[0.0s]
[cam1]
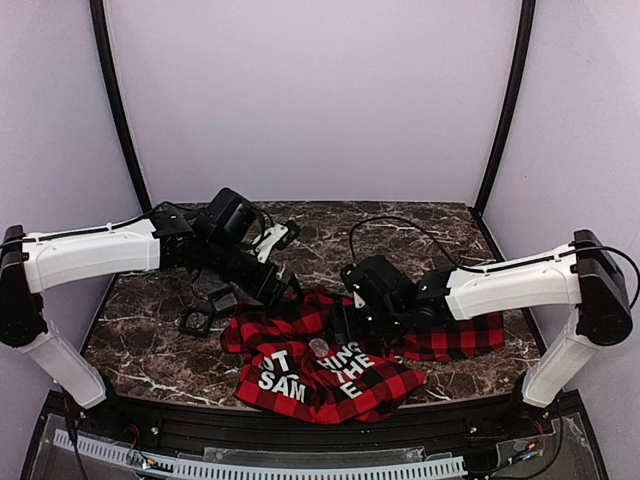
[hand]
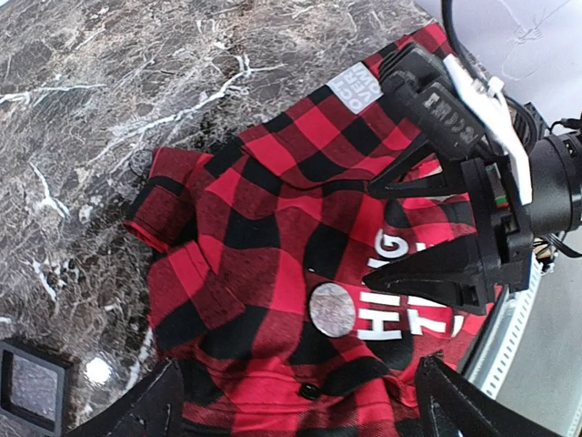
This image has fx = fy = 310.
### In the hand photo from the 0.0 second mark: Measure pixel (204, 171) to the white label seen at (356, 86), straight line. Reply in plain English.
Measured point to point, pixel (204, 171) and the white label seen at (356, 86) are 21.6 centimetres apart.

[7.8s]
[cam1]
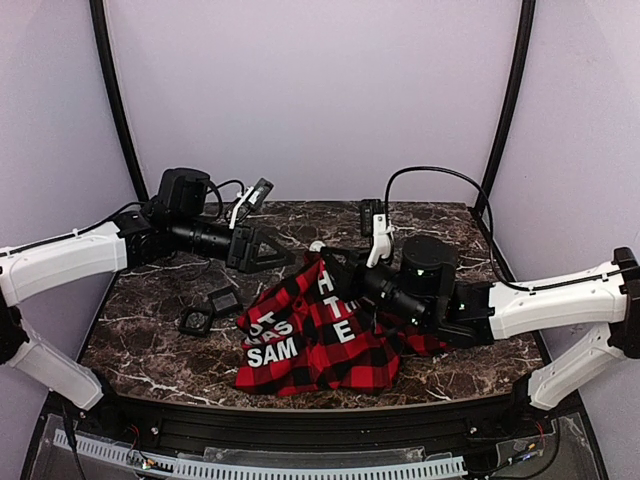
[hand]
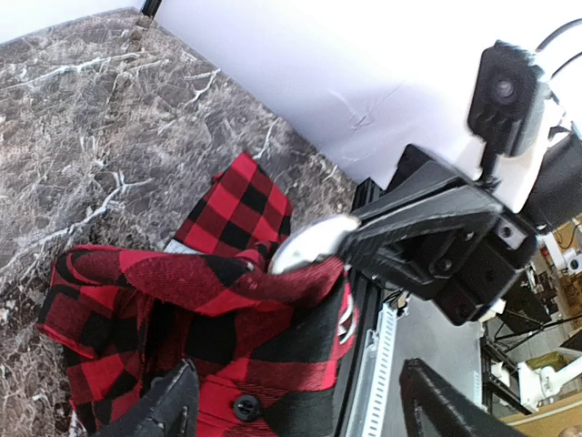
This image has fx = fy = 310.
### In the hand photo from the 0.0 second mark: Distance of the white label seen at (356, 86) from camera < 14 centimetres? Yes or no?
no

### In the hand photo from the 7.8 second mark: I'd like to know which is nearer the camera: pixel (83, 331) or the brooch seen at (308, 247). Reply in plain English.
Between pixel (83, 331) and the brooch seen at (308, 247), the one closer to the camera is the brooch seen at (308, 247).

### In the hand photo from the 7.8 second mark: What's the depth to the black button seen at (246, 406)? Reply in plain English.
The photo places the black button seen at (246, 406) at a depth of 11.5 centimetres.

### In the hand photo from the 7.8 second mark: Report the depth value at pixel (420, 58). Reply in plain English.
In camera coordinates, pixel (420, 58) has a depth of 54.2 centimetres.

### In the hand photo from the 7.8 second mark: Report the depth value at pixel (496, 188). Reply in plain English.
Pixel (496, 188) sits 15.1 centimetres from the camera.

